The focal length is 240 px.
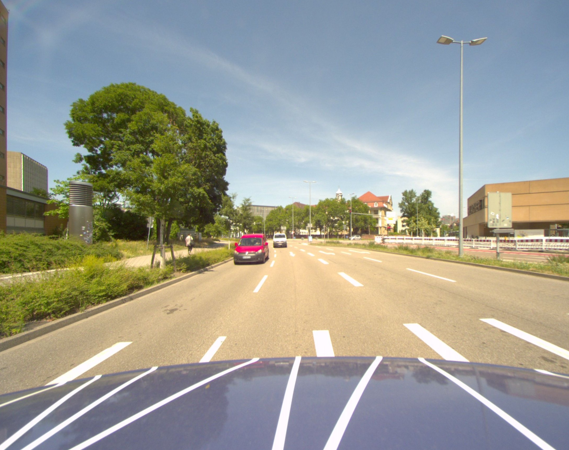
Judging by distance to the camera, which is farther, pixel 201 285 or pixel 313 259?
pixel 313 259

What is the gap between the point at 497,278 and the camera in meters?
7.78

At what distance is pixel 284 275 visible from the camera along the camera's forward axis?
33.5 ft

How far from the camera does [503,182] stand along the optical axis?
27.3 m

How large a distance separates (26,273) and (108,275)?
626cm

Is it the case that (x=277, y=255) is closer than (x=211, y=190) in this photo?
Yes

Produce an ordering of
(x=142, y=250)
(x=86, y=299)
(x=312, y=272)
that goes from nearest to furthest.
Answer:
(x=86, y=299) → (x=312, y=272) → (x=142, y=250)

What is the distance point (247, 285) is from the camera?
828cm

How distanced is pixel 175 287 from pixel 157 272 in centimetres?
92

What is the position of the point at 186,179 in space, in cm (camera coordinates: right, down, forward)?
(-374, -174, 958)

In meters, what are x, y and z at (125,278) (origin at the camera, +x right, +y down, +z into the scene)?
(-4.35, 1.48, 6.79)

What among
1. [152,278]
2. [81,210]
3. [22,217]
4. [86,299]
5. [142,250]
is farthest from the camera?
[22,217]

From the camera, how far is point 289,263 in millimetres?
14952

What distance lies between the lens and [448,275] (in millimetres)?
8673

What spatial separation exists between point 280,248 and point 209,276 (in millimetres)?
21148

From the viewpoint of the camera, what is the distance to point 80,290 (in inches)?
231

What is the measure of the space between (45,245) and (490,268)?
63.6ft

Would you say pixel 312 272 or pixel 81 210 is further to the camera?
pixel 81 210

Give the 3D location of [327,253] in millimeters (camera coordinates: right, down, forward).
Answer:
(3998, 2579, 21395)

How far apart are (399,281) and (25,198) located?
93.2ft

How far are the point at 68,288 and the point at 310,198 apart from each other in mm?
43930

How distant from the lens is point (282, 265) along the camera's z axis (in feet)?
45.1

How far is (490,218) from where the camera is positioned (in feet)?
33.9
